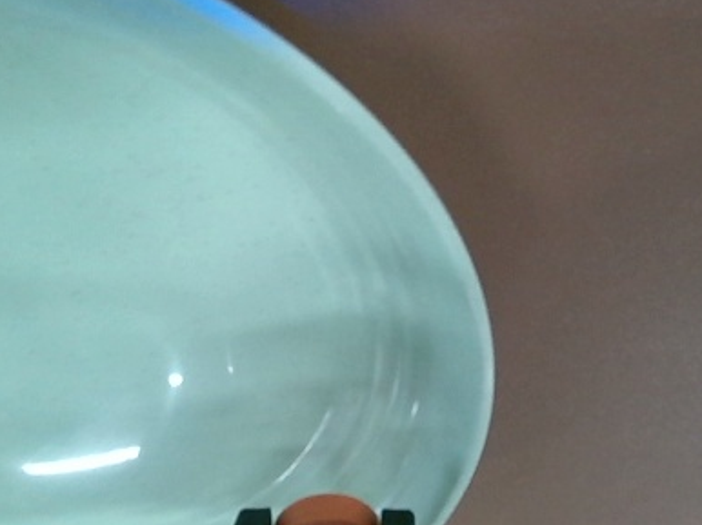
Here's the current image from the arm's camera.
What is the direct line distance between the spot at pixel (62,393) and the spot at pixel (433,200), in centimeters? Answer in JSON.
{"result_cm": 9.5}
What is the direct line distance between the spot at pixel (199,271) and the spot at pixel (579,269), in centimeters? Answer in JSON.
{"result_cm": 8.1}
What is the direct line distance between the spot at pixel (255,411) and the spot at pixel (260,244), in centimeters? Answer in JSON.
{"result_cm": 4.7}
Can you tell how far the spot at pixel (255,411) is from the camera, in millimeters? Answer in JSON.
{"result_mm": 167}
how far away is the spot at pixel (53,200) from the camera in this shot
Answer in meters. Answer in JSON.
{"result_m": 0.131}
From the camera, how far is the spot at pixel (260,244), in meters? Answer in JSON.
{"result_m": 0.140}
